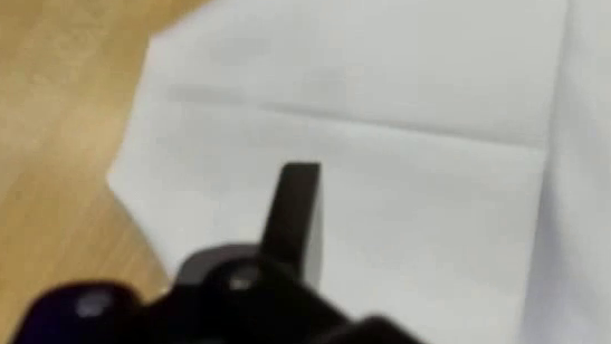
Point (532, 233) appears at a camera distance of 32.4 cm.
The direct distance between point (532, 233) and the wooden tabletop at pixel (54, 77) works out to 20.9 cm.
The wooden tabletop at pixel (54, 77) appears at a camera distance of 35.6 cm.
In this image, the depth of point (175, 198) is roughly 34.4 cm.
